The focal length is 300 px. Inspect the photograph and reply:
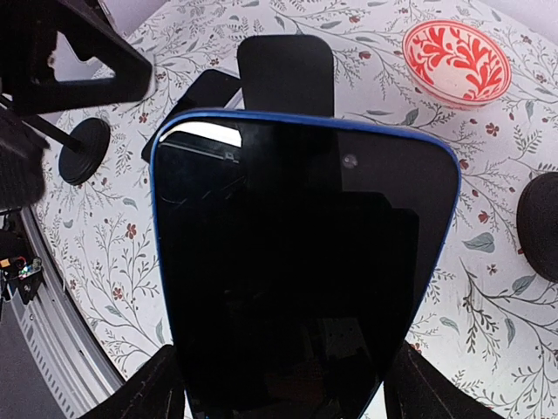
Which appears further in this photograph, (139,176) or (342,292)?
(139,176)

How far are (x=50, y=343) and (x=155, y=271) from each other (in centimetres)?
23.8

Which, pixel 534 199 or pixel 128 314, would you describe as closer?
pixel 534 199

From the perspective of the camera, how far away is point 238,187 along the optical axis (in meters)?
0.062

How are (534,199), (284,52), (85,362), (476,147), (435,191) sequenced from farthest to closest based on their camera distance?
(85,362) > (476,147) > (534,199) > (284,52) > (435,191)

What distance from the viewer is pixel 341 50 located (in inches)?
12.89

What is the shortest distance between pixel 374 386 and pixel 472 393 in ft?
0.660

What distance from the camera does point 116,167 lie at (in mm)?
363

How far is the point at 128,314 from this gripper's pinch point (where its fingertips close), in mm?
276

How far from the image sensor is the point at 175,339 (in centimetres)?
8.1

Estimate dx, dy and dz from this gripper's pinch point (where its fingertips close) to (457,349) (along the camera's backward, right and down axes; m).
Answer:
(-0.115, 0.154, 0.072)

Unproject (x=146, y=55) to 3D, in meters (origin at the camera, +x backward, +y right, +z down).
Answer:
(-0.424, -0.227, -0.258)

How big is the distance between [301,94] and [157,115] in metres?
0.263

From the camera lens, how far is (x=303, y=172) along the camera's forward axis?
61 millimetres

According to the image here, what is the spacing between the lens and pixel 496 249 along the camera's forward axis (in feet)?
0.732

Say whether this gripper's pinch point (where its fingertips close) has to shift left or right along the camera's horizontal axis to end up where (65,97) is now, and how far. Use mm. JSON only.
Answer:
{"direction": "left", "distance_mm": 88}

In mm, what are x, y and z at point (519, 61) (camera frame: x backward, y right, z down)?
(-264, 309, -189)

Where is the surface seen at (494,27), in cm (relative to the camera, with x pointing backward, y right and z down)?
(-28.6, 30.0, -25.2)

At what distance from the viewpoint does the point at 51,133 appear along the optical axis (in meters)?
0.324

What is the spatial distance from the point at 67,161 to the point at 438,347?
53.7cm

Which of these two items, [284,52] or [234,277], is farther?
[284,52]

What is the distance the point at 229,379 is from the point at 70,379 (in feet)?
1.248

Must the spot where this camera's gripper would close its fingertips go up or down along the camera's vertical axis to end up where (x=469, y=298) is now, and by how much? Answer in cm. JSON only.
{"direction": "down", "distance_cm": 2.9}

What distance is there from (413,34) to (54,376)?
24.80 inches

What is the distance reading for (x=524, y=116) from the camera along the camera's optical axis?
0.808 feet

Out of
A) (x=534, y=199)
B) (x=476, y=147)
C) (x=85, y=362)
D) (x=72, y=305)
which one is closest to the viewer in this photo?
(x=534, y=199)

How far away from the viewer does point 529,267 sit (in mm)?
208
